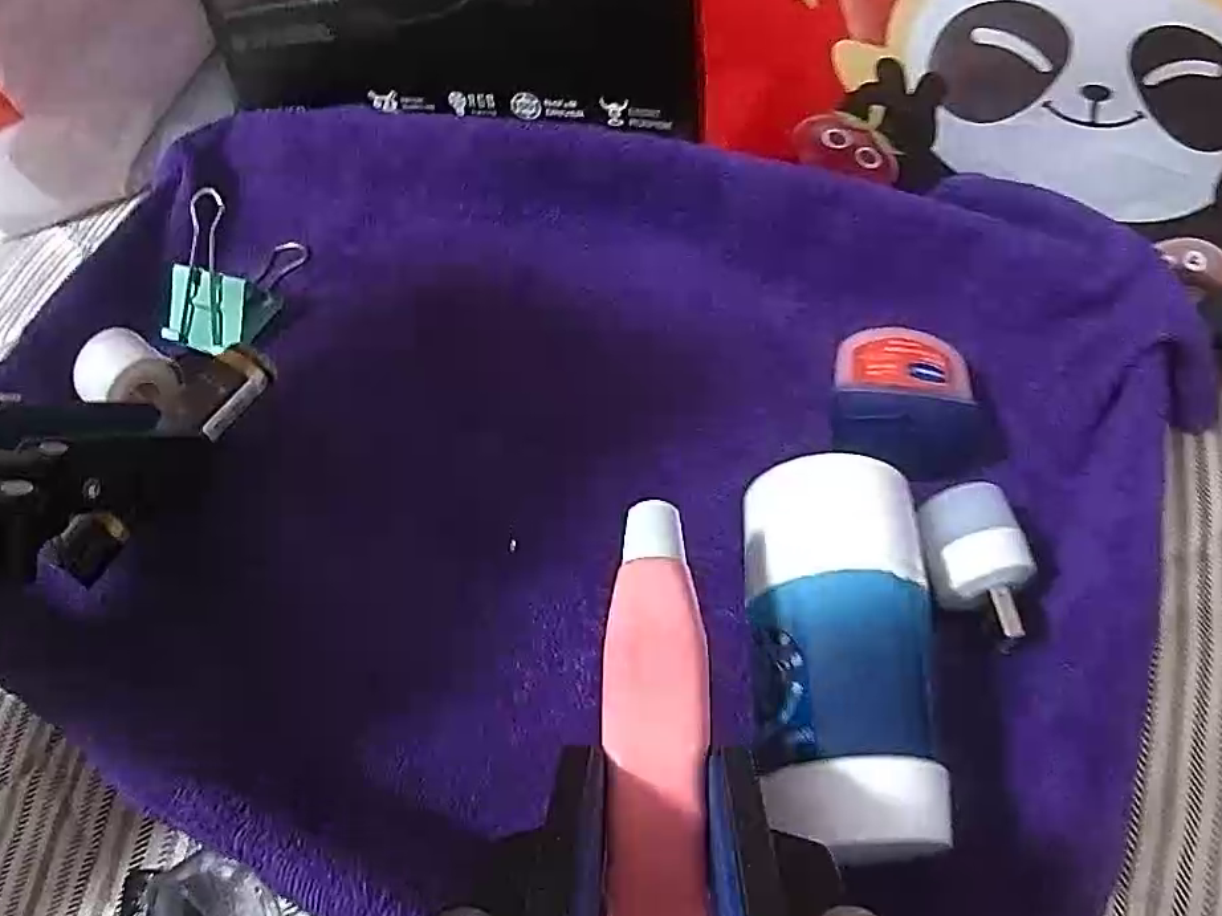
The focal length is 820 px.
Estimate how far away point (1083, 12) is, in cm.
15.3
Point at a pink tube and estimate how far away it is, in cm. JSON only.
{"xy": [656, 672], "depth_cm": 12.3}
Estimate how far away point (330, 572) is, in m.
0.193
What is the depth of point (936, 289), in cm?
20.1
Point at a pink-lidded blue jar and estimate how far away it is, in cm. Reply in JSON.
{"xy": [905, 387], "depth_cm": 18.2}
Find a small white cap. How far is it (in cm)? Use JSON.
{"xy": [974, 546], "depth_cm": 16.0}
